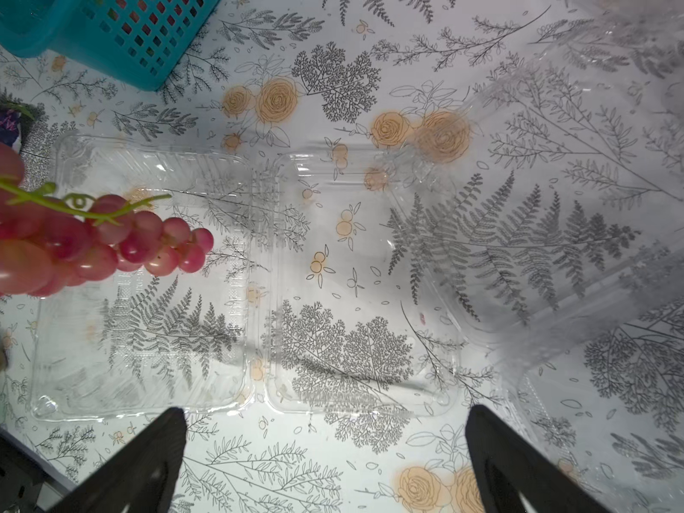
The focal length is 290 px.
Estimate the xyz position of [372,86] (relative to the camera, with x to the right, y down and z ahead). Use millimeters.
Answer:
(25, -132, 243)

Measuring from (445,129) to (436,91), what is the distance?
0.100 feet

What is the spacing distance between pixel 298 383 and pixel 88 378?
0.216m

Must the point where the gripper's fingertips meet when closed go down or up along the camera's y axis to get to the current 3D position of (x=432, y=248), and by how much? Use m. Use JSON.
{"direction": "up", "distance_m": 0.057}

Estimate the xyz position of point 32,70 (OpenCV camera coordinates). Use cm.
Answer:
(-37.6, -21.0, 32.3)

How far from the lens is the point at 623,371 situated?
7.55 inches

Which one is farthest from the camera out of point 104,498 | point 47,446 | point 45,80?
point 45,80

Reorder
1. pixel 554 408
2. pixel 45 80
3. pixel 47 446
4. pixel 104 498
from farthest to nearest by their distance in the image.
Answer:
pixel 45 80 → pixel 47 446 → pixel 554 408 → pixel 104 498

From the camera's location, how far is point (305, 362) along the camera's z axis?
22.7cm

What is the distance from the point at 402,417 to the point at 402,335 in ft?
0.176

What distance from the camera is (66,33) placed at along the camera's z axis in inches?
7.45

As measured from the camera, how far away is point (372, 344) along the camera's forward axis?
220 millimetres

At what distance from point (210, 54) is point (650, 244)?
381 mm

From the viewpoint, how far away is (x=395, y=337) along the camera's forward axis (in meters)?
0.217

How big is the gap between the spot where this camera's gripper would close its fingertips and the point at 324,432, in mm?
145

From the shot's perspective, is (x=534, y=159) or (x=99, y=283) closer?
(x=534, y=159)

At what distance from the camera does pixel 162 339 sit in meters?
0.253

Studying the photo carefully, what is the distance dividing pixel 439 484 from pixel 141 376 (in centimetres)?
26.1

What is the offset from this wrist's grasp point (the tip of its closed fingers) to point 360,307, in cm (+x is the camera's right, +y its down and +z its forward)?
(2.0, -1.4, 13.0)

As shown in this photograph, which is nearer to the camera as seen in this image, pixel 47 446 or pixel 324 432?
pixel 324 432

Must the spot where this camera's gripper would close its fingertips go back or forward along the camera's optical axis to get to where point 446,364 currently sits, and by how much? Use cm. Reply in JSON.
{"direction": "forward", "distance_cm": 11.5}

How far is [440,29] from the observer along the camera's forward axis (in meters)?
0.238

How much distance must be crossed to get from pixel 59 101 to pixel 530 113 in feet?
1.562

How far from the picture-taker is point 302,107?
25.2 centimetres

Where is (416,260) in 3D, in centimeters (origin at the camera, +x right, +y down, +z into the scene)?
(5.5, 0.3, 22.1)

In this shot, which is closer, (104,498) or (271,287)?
(104,498)

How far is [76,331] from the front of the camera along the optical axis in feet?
0.888
